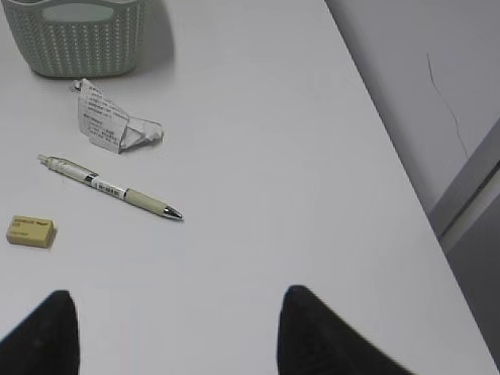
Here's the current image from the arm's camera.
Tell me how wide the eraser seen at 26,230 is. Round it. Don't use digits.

Two centimetres

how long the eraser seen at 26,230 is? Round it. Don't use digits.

Four centimetres

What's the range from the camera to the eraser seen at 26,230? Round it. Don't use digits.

Forty centimetres

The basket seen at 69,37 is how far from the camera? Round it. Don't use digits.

Forty-eight centimetres

